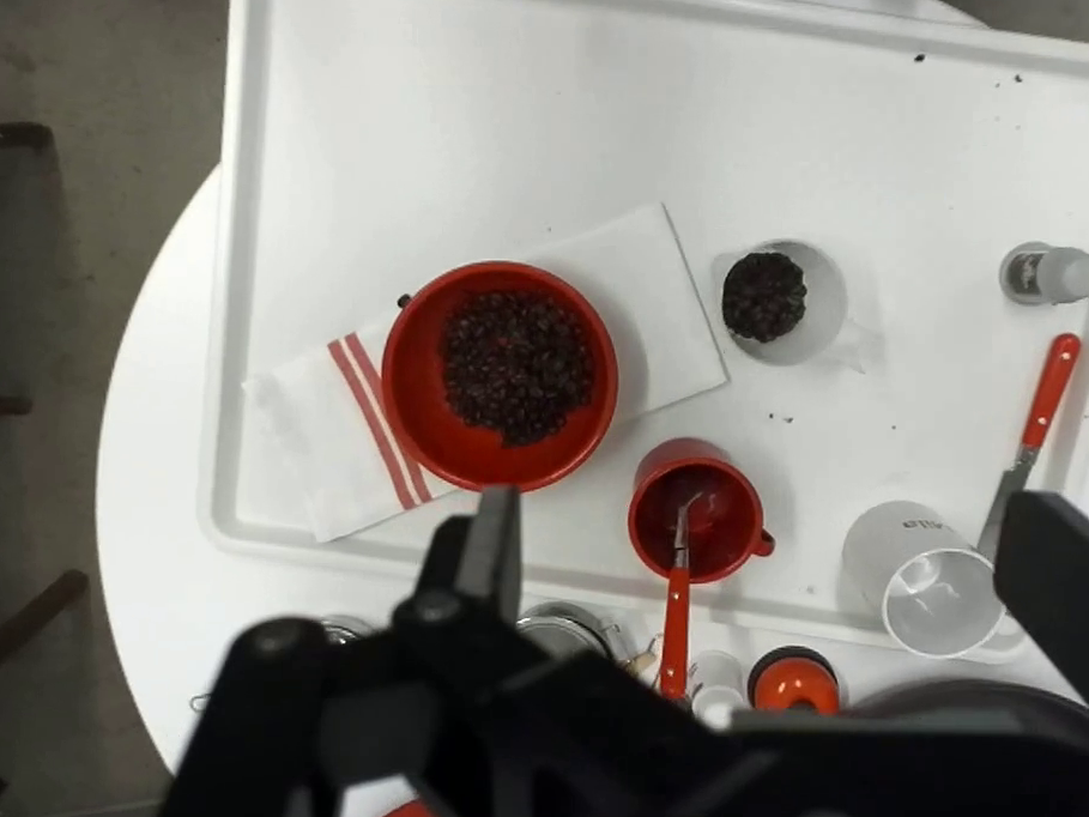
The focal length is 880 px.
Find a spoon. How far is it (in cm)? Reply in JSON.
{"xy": [677, 623], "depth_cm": 54.3}
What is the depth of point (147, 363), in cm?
66.9
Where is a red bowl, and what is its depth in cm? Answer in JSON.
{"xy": [418, 379], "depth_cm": 63.8}
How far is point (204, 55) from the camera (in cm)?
139.7
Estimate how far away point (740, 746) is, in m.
0.087
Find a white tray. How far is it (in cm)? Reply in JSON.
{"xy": [590, 120], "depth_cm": 62.1}
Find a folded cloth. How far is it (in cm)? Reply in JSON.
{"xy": [651, 276], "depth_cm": 63.7}
